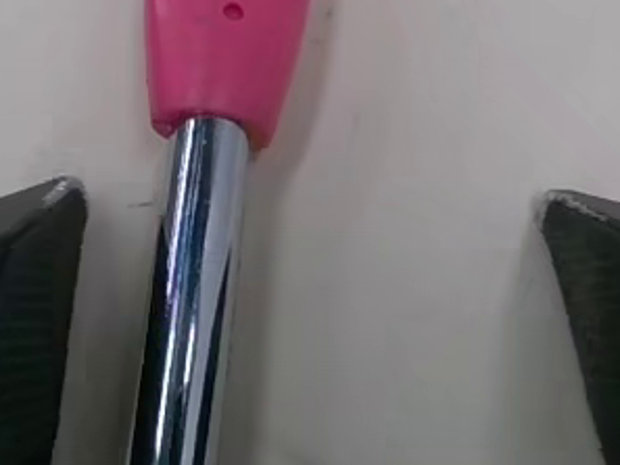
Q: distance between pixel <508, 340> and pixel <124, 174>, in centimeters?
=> It's about 5.0 cm.
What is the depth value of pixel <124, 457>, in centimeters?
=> About 9.0 cm.
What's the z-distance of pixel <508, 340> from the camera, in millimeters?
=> About 96 mm.
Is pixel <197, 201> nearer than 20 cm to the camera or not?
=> yes
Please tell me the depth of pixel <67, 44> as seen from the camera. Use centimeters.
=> About 10.5 cm from the camera.
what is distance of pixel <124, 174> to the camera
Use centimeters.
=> Roughly 10.1 cm from the viewpoint.
